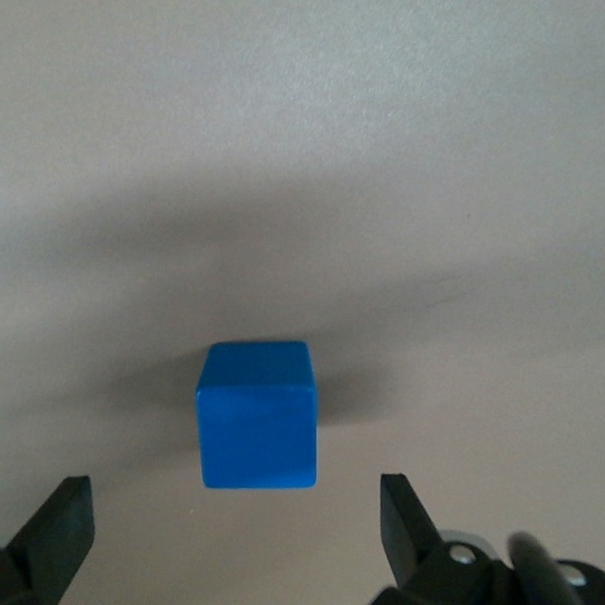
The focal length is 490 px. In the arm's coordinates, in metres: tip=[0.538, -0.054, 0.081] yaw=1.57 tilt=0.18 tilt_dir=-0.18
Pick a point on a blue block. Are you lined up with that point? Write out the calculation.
Blue block: pixel (257, 415)
Going straight down, the gripper lands at: (243, 423)
Error right in the image ≈ 0.006 m
Error up in the image ≈ 0.004 m
Image right, in the arm's axes = (cos(yaw), sin(yaw)) = (cos(1.57), sin(1.57)) = (0.001, 1.000)
Image up, in the arm's axes = (-sin(yaw), cos(yaw)) = (-1.000, 0.001)
Move = error right × image right + error up × image up = 0.006 × (0.001, 1.000) + 0.004 × (-1.000, 0.001) = (-0.004, 0.006) m
New position = tip + move = (0.538, -0.054) + (-0.004, 0.006) = (0.534, -0.048) m
Distance to move = √((-0.004)² + 0.006²) = 0.007 m
Lined up (within 0.02 m)? 0.007 < 0.02, so yes
